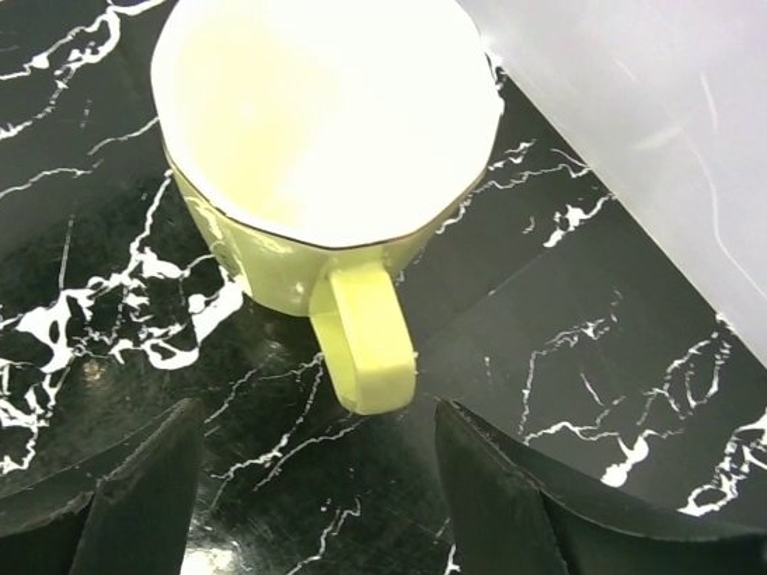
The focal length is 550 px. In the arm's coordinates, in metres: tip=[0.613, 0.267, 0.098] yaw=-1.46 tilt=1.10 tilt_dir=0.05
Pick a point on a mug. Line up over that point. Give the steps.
Mug: at (384, 87)
Where the gripper would land: (299, 433)
Gap right in the picture ≈ 0.014 m
Gap up in the picture ≈ 0.078 m
Picture right, in the arm's axes = (cos(yaw), sin(yaw)) = (cos(-1.46), sin(-1.46)) = (0.111, -0.994)
Picture up, in the arm's axes = (-sin(yaw), cos(yaw)) = (0.994, 0.111)
Move = gap right × picture right + gap up × picture up = 0.014 × (0.111, -0.994) + 0.078 × (0.994, 0.111) = (0.079, -0.005) m
New position = tip + move = (0.613, 0.267) + (0.079, -0.005) = (0.692, 0.262) m
Distance to move = √(0.079² + (-0.005)²) = 0.079 m
Already lined up (within 0.02 m)? 0.079 ≥ 0.02, so no
